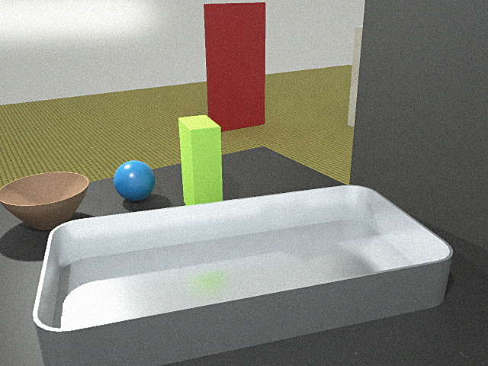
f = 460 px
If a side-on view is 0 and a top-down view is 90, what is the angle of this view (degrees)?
23
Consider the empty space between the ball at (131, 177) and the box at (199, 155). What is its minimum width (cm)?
4.1
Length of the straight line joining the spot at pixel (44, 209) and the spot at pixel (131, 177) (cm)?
12.3
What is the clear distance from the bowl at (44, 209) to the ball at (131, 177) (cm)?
4.0
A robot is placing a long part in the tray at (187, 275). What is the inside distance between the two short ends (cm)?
36.3
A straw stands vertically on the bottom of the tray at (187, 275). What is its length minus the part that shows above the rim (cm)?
4.7
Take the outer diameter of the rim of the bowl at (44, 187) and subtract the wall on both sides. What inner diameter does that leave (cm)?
10.5
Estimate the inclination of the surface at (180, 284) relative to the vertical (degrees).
90
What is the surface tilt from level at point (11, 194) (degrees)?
62
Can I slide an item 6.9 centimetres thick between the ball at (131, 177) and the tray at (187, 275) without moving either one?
Yes
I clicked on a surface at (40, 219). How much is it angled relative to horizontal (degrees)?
55
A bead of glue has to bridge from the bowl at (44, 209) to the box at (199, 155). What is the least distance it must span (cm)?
12.2
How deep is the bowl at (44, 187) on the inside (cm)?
4.0
